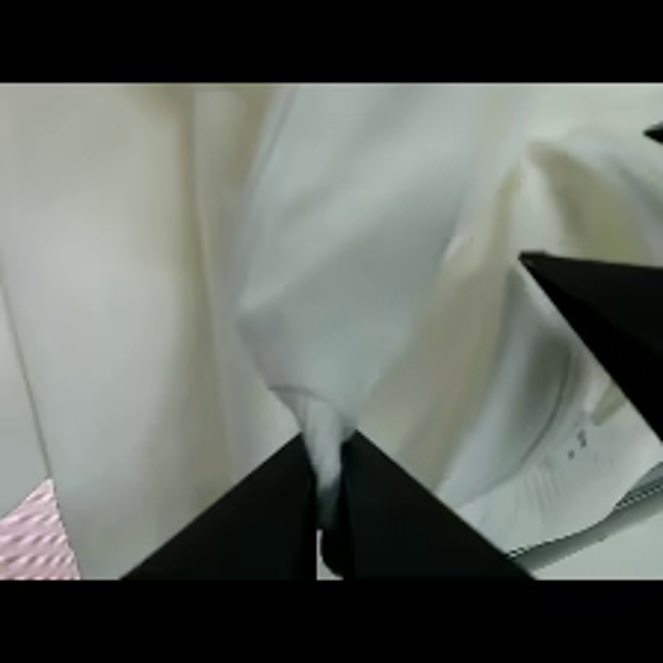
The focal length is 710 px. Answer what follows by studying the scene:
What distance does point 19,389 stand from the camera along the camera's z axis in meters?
0.232

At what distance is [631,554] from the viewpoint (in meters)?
0.373
